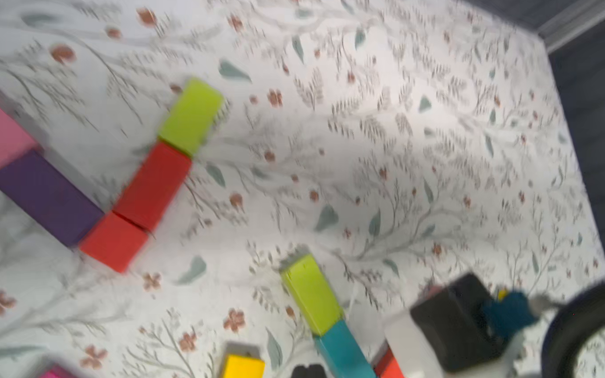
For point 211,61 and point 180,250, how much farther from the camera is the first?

approximately 59 mm

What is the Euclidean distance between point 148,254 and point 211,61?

approximately 174 mm

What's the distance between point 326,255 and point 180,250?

approximately 129 mm

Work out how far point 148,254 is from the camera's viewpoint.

approximately 221 mm

